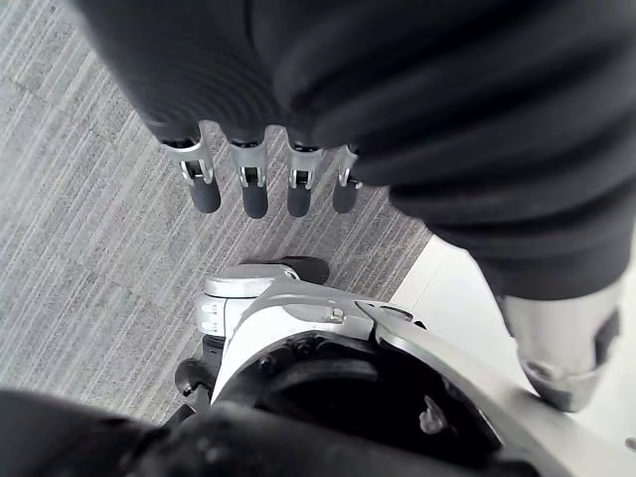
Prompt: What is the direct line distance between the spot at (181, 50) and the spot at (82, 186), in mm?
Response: 581 millimetres

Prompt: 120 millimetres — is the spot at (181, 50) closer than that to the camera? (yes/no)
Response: yes

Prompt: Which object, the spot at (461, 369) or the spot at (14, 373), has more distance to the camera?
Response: the spot at (14, 373)

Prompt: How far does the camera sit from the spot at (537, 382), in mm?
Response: 77 millimetres

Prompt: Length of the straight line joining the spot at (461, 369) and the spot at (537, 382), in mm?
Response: 22 millimetres

